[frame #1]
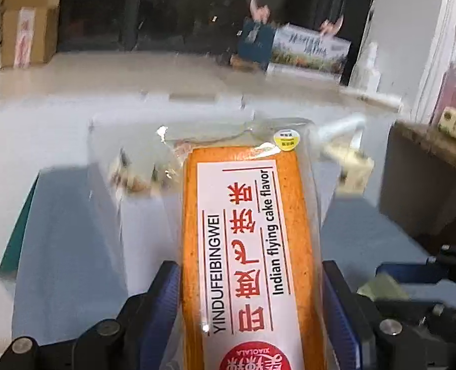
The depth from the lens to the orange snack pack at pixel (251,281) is 116 mm.
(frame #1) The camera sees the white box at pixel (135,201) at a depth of 247 mm.
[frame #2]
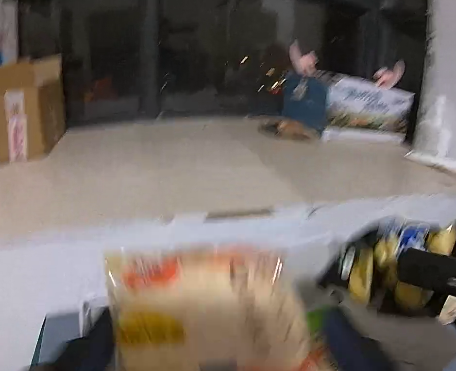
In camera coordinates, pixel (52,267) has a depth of 311 mm.
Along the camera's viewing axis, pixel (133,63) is 755 mm out.
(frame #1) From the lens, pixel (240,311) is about 111 mm away.
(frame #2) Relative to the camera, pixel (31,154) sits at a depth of 536 mm.
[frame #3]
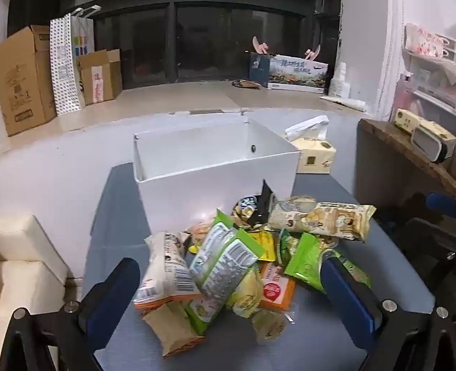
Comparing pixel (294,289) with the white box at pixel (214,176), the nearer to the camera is pixel (294,289).
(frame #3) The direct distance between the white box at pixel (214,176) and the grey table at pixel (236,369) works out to 272 mm.
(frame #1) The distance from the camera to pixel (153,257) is 288 mm.
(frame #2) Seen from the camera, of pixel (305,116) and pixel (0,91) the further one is pixel (305,116).
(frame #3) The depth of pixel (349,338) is 211 mm.
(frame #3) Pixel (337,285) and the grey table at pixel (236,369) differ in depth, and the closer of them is pixel (337,285).
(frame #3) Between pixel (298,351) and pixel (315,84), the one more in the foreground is pixel (298,351).
